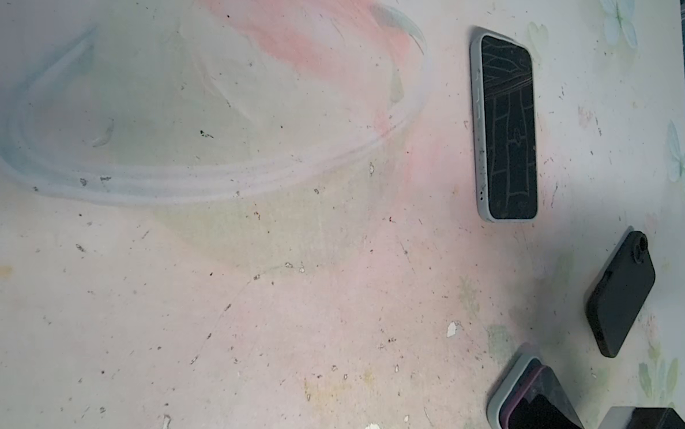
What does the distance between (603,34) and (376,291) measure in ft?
1.439

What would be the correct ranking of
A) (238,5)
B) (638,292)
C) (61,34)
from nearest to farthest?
(61,34) → (238,5) → (638,292)

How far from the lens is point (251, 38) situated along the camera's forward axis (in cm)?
24.2

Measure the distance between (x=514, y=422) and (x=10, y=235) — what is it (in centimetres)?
36.2

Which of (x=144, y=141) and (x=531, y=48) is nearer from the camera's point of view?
(x=144, y=141)

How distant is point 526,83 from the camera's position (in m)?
0.369

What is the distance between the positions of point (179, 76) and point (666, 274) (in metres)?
0.638

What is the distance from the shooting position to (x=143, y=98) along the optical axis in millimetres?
208

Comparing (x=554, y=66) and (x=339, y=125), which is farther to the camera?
(x=554, y=66)

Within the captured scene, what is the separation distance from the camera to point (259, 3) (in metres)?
0.247

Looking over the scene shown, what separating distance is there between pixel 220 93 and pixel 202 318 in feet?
0.388

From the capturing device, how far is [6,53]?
7.16 inches

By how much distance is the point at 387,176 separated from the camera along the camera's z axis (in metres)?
0.285

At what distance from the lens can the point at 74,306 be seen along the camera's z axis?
0.181m

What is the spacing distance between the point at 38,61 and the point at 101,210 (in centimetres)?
6.7

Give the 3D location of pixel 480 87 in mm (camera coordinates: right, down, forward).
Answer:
(118, -100, 338)

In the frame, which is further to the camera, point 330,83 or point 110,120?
point 330,83

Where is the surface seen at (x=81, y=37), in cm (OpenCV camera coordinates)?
(-12.5, -7.9, 19.7)

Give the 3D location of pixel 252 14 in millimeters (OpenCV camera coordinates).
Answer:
(-54, -111, 244)

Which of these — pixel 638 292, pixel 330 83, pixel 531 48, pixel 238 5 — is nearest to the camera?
pixel 238 5

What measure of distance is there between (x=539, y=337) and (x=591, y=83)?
0.934 ft

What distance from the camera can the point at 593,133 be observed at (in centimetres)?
44.7

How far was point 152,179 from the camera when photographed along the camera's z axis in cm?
20.5
